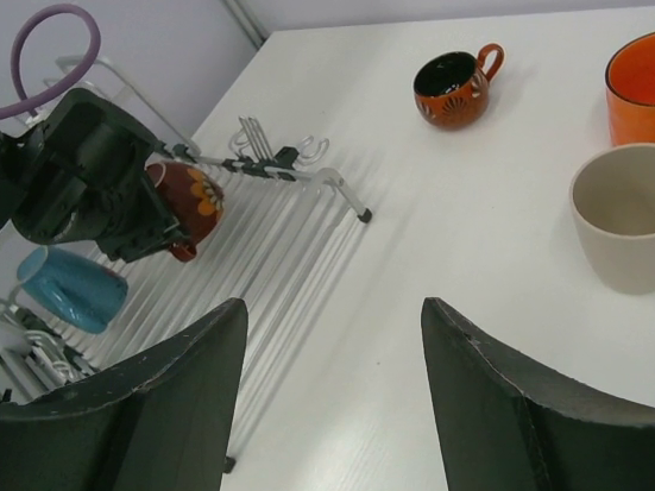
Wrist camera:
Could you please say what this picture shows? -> A wrist or gripper camera view of a white table with several cups on it and a white dish rack on the left, where a dark gripper is next to a reddish-brown cup.
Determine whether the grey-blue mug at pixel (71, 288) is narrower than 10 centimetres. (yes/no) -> yes
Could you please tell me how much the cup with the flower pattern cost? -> Can't tell from the photo.
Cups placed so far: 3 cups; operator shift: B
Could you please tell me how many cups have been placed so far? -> So far, 3 cups have been placed.
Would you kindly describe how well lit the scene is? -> The scene is fairly evenly lit, with soft shadows on the table.
